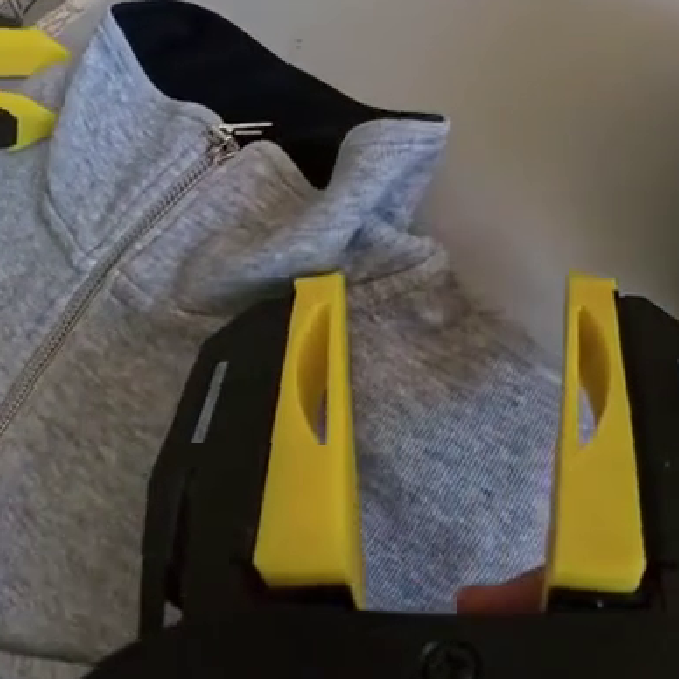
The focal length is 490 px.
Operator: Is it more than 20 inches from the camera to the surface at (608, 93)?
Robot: No
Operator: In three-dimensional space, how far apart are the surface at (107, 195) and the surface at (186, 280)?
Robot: roughly 3 inches
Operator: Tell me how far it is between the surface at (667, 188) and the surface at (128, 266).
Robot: It comes to 11 inches.
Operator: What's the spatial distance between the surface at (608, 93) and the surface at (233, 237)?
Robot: That's roughly 9 inches.
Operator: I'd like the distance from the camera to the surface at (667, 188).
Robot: 8 inches.
